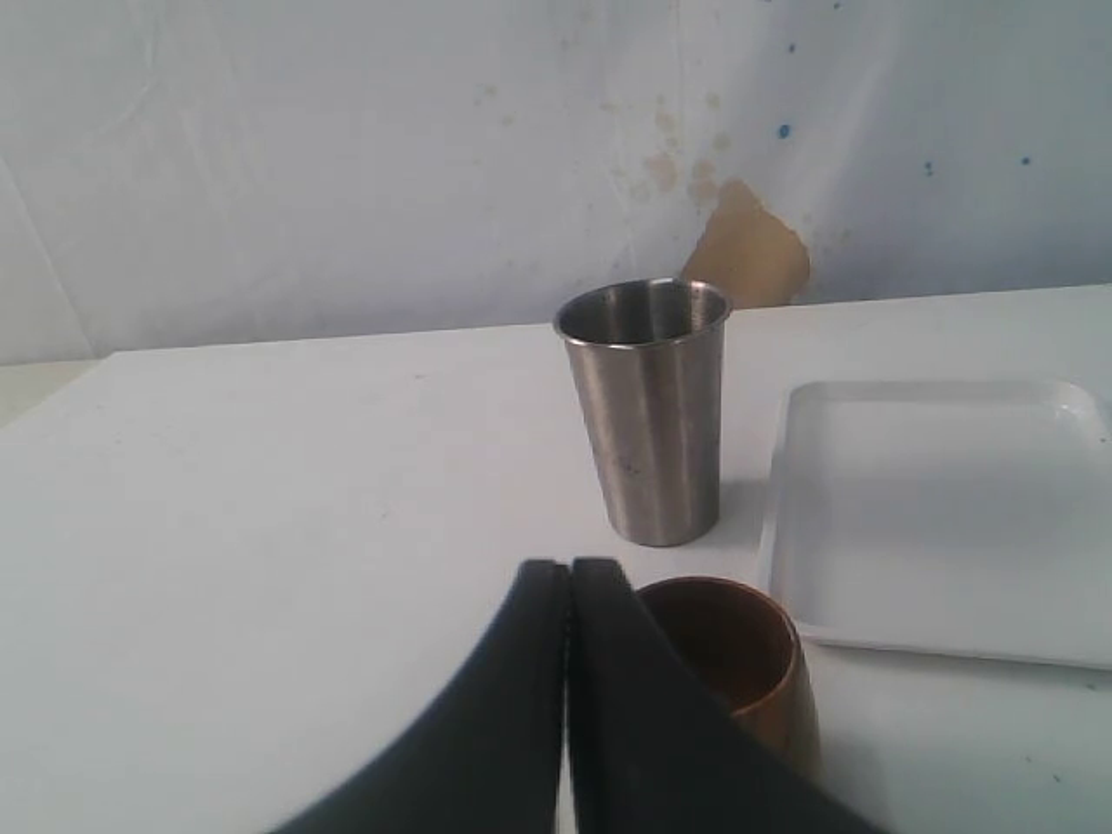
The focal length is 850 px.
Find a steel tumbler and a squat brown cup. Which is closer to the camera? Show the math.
Steel tumbler: at (647, 409), depth ~ 38.2 cm
Squat brown cup: at (739, 648), depth ~ 29.1 cm
Compare the depths: 29.1 < 38.2
Closer to the camera: squat brown cup
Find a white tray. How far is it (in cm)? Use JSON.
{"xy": [947, 523], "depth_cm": 41.8}
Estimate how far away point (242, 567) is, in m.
0.466
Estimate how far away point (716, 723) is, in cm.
7.6
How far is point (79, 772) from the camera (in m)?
0.351
